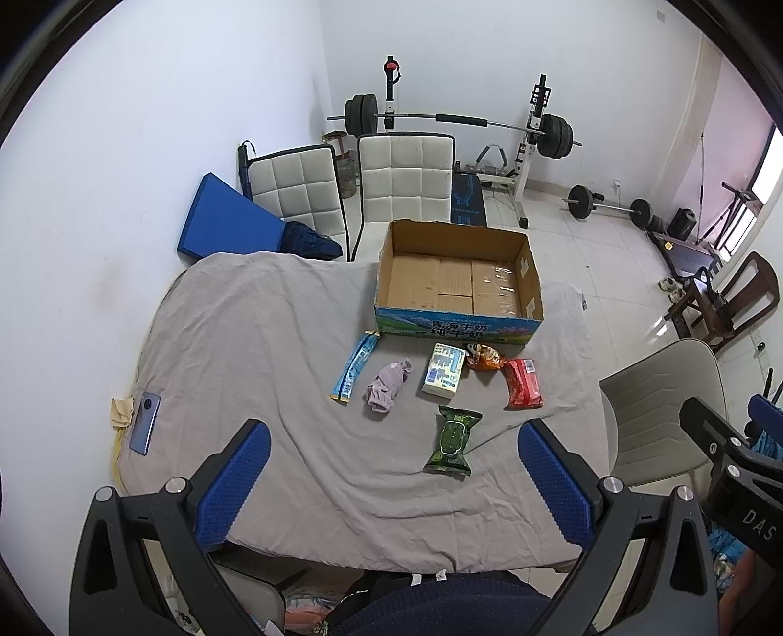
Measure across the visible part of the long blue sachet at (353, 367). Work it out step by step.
True size ≈ 15.9 cm
Opposite edges: (337, 402), (371, 331)
Apparent size = √((371 − 337)² + (402 − 331)²) = 79 px
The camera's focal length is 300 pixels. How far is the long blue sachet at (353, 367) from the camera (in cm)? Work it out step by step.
Distance from the camera = focal length × true size ÷ apparent size = 300 × 15.9 ÷ 79 = 60.4 cm
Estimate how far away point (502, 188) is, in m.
2.09
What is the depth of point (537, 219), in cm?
191.0
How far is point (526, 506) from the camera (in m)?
0.43
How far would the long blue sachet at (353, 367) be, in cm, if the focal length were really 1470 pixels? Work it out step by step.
Distance from the camera = focal length × true size ÷ apparent size = 1470 × 15.9 ÷ 79 = 295.9 cm
